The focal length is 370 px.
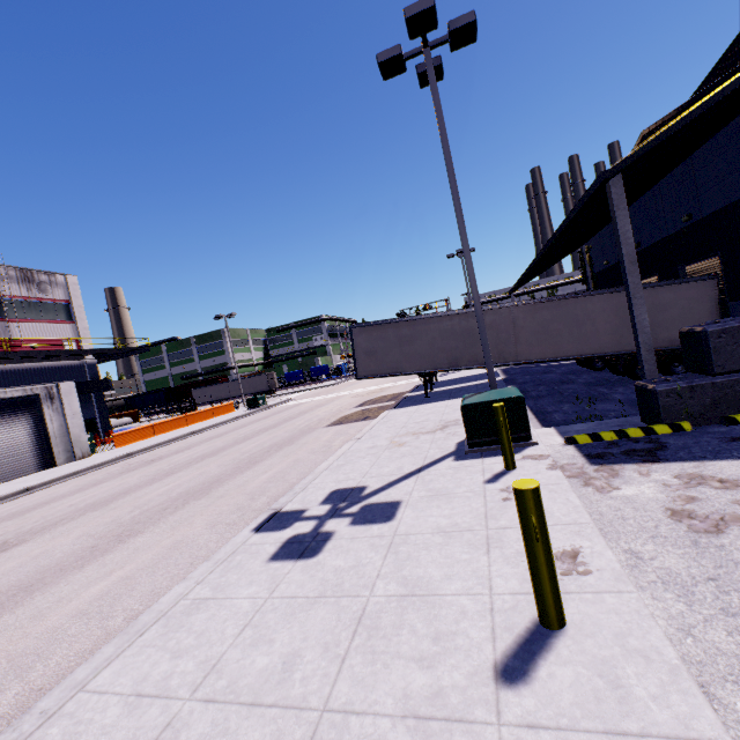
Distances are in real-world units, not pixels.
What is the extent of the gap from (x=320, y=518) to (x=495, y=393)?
4.75 m

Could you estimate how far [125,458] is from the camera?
2056cm

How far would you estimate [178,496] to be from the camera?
10.5 m

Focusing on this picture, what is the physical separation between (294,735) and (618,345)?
17.4m

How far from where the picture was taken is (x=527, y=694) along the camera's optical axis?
8.33ft

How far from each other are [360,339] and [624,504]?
14.6m

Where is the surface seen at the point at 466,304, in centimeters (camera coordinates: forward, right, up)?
(7638, 1993, 1348)

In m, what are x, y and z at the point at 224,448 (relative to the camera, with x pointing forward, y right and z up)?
(17.41, -6.83, -3.67)

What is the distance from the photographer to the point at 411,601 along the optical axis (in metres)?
3.72

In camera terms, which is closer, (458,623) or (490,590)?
(458,623)

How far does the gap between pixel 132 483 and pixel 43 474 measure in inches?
406

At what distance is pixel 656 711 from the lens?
89.3 inches

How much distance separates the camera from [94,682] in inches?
138

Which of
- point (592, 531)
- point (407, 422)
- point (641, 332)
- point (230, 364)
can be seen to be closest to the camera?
point (592, 531)

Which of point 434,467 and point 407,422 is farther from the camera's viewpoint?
point 407,422

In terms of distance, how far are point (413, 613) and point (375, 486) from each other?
372 cm

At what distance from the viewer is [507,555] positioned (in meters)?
4.14

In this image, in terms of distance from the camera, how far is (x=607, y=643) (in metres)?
2.80

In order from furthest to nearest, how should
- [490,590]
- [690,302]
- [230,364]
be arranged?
[230,364] > [690,302] > [490,590]

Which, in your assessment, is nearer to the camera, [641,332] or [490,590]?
[490,590]

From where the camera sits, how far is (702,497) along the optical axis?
474 cm

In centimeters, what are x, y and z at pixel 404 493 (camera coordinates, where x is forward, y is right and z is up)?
(659, 61, -219)

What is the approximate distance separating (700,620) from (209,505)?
9.08 meters
